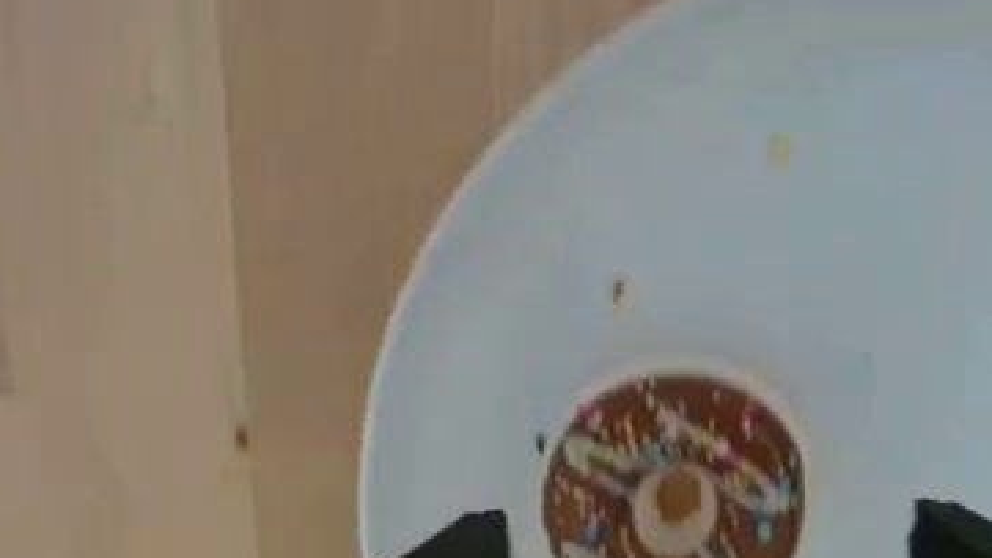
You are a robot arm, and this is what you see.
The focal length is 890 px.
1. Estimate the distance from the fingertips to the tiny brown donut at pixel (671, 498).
Roughly 0.039 m
